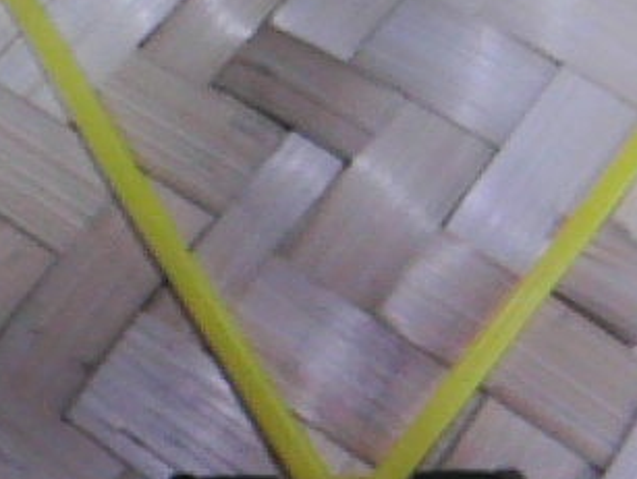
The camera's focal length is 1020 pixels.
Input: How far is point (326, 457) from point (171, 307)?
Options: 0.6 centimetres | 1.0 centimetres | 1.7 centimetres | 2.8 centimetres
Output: 2.8 centimetres
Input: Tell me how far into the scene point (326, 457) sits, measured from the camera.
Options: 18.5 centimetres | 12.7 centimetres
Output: 12.7 centimetres
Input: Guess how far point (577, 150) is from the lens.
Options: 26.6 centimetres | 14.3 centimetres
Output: 14.3 centimetres
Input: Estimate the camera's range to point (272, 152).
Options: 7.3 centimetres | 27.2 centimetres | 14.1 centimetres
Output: 14.1 centimetres
